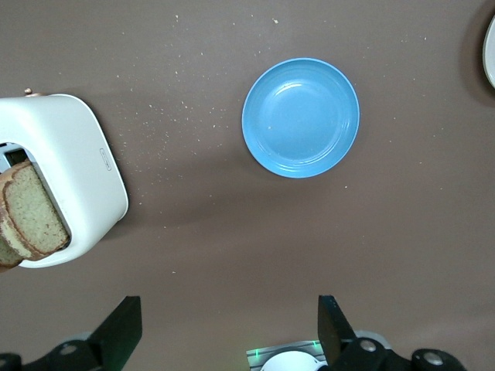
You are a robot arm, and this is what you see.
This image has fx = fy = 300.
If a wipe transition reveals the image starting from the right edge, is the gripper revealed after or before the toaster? before
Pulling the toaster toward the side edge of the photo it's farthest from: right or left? right
